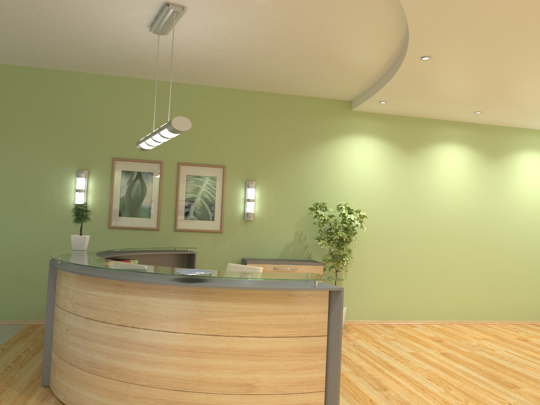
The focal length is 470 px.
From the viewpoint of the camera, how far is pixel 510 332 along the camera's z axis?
284 inches

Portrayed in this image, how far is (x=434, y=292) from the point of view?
25.0 feet

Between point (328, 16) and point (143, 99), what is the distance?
3298 millimetres

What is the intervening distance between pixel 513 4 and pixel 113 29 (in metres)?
3.85

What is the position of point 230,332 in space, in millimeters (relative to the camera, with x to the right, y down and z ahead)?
(-271, 886, 3188)

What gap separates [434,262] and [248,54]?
452 centimetres

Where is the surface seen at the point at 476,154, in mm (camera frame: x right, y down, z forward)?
(3468, -802, 7856)

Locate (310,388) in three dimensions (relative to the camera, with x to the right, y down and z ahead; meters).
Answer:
(0.28, 1.30, 3.27)

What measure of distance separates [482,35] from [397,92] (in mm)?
1955

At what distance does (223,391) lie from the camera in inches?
125

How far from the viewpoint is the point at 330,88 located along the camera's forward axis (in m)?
6.77

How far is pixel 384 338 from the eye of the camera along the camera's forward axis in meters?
6.42

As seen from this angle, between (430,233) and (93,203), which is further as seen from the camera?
(430,233)

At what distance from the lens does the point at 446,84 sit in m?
5.85

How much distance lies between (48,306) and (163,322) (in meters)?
1.47

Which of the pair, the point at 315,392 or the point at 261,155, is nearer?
the point at 315,392

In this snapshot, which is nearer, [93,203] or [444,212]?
[93,203]

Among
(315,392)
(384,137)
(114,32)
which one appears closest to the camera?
(315,392)

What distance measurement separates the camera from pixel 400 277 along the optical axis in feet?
24.6

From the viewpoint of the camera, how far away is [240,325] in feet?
10.5

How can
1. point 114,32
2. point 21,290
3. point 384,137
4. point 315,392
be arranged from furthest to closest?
point 384,137 > point 21,290 > point 114,32 > point 315,392

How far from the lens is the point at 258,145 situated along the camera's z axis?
7.06 meters

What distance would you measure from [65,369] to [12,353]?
1.74 meters
